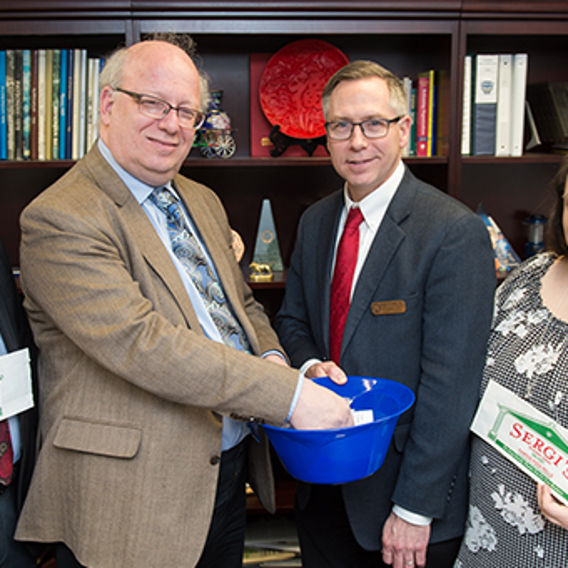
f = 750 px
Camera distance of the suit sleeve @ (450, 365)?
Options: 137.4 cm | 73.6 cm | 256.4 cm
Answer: 137.4 cm
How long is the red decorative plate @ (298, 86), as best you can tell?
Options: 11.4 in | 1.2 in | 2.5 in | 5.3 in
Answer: 11.4 in
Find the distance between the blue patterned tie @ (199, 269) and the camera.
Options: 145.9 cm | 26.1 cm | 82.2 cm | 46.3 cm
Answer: 145.9 cm
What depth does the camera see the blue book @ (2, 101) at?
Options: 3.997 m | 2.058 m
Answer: 2.058 m
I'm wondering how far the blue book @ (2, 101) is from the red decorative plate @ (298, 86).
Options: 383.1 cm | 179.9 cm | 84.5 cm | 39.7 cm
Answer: 84.5 cm
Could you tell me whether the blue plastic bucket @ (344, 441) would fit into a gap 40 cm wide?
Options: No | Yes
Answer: Yes
